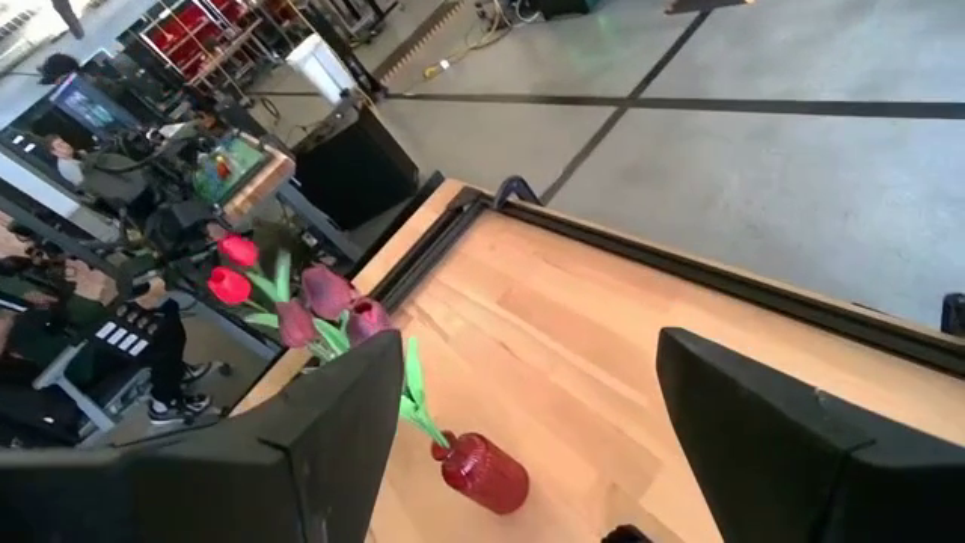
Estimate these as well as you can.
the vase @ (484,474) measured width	2.3 inches.
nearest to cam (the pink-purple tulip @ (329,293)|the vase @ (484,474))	The pink-purple tulip.
